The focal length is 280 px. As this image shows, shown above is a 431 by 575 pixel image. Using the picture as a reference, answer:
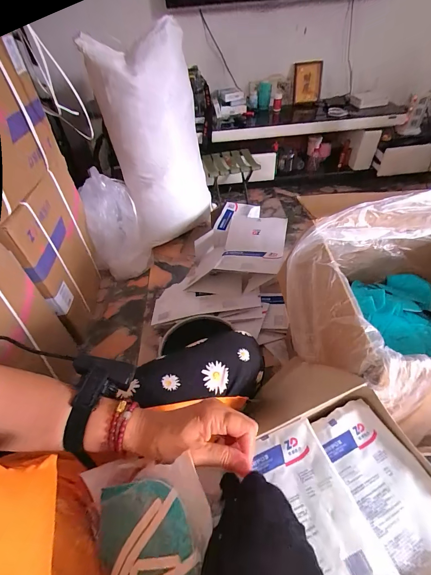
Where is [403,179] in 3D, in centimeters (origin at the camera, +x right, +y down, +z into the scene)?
(114.9, -66.4, 172.8)

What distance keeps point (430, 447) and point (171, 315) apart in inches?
33.88

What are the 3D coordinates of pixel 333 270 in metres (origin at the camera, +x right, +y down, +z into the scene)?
(0.234, -0.035, 0.558)

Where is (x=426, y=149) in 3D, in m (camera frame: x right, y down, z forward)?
(1.199, -0.779, 1.598)

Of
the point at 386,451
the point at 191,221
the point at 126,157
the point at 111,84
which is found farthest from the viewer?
the point at 191,221

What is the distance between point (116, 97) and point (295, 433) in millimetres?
1267

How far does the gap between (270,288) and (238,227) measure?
0.309 metres

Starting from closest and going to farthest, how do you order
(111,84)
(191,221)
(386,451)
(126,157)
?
(386,451), (111,84), (126,157), (191,221)

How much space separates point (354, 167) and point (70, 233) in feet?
5.809

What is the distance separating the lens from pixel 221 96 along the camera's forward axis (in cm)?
154.3

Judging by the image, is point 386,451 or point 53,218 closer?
point 386,451

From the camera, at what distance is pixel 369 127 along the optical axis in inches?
63.96

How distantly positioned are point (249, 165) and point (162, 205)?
0.513m

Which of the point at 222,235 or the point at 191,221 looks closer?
the point at 222,235

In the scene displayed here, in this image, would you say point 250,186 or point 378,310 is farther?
point 250,186

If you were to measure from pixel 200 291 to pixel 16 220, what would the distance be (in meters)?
0.659

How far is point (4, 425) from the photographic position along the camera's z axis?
0.964 ft

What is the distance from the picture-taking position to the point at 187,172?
133.1 cm

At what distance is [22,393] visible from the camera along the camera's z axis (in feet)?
1.023

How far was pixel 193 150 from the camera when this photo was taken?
4.264 ft

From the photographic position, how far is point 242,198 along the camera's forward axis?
69.58 inches

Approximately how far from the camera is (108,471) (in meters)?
0.307

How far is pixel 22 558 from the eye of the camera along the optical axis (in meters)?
0.197
